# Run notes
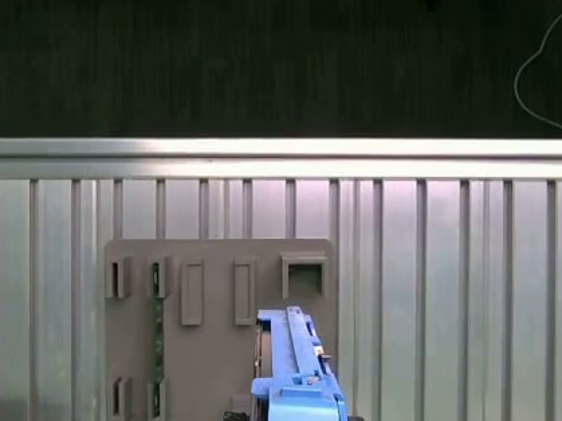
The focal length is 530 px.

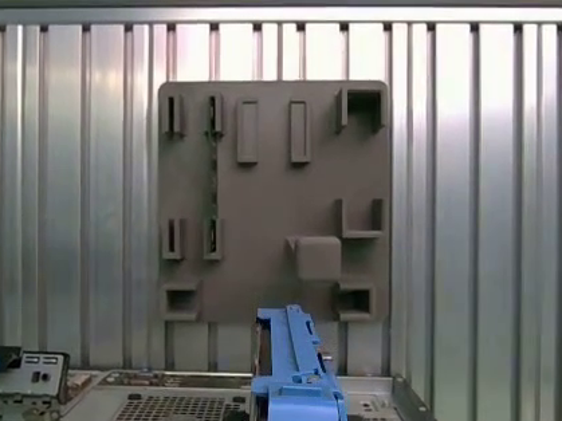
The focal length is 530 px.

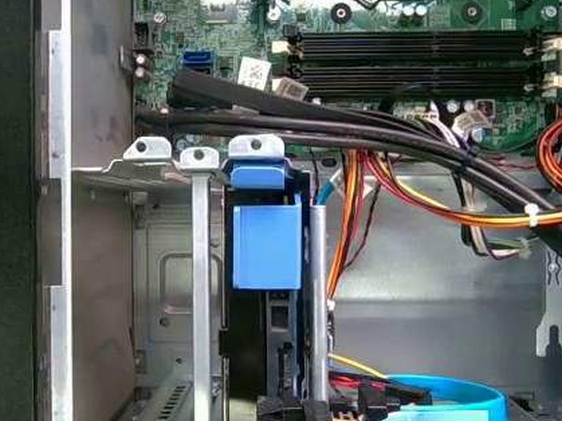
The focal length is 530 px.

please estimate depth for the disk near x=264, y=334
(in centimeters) ~17.0 cm
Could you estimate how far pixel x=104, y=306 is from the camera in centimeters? ~25.9 cm
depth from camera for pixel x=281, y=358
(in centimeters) ~17.0 cm
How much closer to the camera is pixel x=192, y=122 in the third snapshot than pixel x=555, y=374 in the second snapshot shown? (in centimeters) 24.6 cm
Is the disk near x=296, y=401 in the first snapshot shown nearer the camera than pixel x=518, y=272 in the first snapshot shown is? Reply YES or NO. YES
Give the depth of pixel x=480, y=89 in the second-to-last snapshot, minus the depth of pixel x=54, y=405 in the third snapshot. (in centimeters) 33.8 cm
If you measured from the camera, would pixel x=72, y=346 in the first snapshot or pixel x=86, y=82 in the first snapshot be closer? Pixel x=72, y=346 in the first snapshot
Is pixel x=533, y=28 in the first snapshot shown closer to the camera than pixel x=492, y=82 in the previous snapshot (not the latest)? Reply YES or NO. NO
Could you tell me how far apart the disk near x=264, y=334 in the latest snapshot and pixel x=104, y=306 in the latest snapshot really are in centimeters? ~12.1 cm
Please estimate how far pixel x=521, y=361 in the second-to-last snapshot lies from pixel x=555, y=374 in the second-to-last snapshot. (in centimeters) ~3.5 cm
